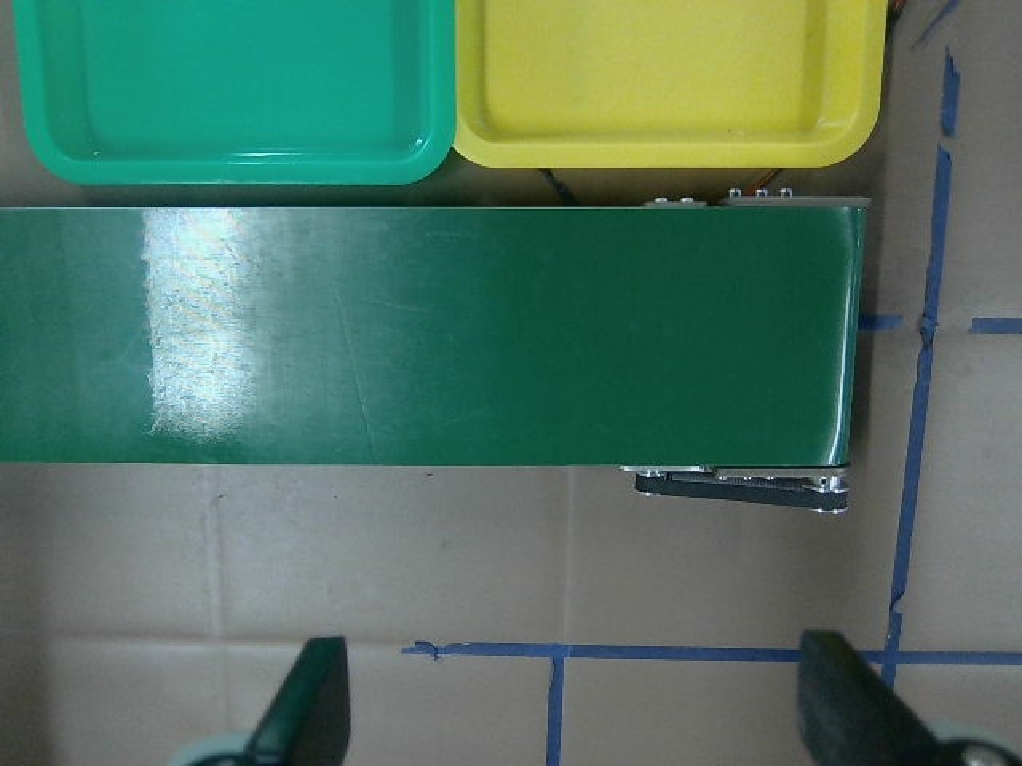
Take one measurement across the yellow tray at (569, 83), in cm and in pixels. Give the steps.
Physical size ≈ 25.1 cm
Opposite edges: (459, 83), (879, 83)
Apparent size = 879 − 459 = 420 px
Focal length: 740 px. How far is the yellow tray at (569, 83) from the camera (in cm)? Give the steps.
Depth = focal length × physical size ÷ apparent size = 740 × 25.1 ÷ 420 = 44.2 cm
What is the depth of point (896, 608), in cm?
52.2
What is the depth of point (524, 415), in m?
0.43
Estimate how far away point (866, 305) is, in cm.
48.6
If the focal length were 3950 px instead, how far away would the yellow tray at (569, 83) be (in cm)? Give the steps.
Depth = focal length × physical size ÷ apparent size = 3950 × 25.1 ÷ 420 = 236.1 cm
